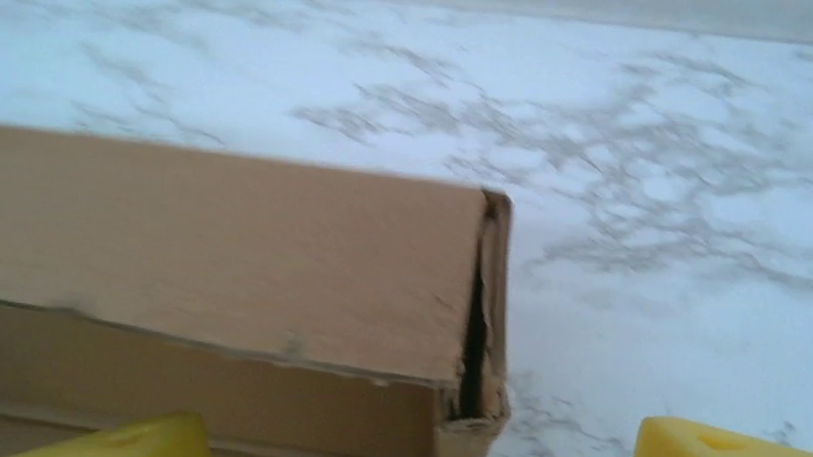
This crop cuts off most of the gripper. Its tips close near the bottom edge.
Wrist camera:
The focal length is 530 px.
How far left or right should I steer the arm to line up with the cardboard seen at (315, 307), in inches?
Left: 0.7 inches
